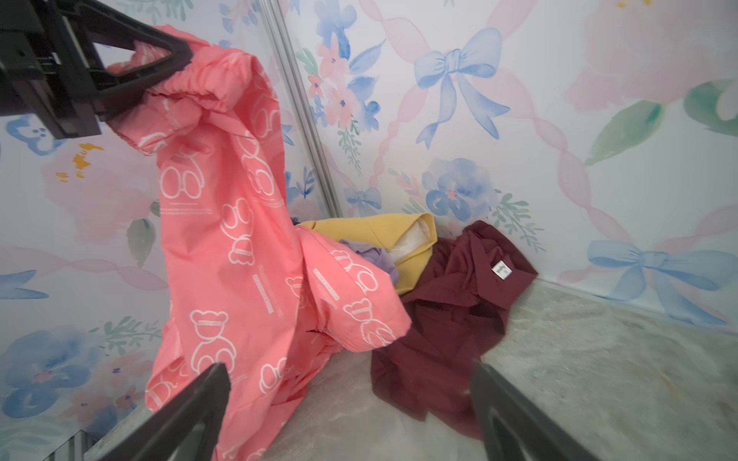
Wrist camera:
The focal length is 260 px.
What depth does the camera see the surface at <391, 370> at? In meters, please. The surface at <391, 370> appears at a camera distance of 0.411 meters.
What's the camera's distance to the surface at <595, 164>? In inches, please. The range from the camera to the surface at <595, 164> is 14.6 inches.
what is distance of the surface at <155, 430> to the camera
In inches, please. The surface at <155, 430> sits 2.5 inches from the camera.
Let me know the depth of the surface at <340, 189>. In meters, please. Looking through the camera, the surface at <340, 189> is about 0.796 meters away.
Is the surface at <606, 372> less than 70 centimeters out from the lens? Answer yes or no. yes
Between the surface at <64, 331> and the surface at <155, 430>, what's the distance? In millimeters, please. In the real scene, the surface at <64, 331> and the surface at <155, 430> are separated by 630 millimeters, point to point.
